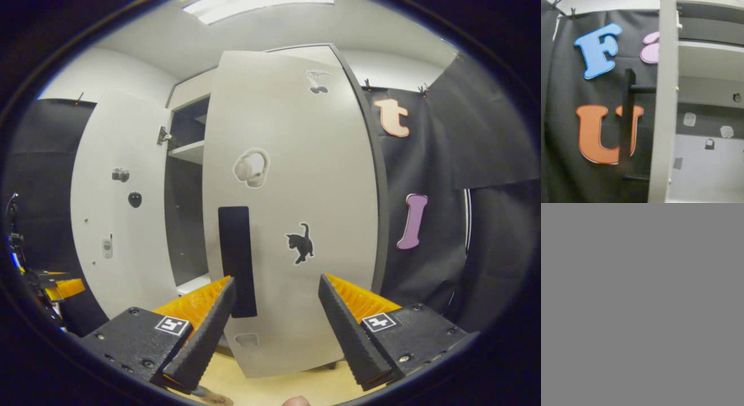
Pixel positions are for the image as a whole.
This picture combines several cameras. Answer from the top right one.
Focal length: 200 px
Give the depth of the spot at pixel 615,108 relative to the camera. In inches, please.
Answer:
37.5 in from the camera.
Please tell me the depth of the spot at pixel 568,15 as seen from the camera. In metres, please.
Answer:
The spot at pixel 568,15 sits about 1.128 m away.
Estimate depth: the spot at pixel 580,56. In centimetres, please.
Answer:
Estimated at 105.2 cm.
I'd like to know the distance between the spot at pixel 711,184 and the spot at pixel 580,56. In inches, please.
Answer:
They're about 37.6 in apart.
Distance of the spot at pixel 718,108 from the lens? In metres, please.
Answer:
I'd estimate 0.648 m.
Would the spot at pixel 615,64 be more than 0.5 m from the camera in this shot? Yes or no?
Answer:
yes
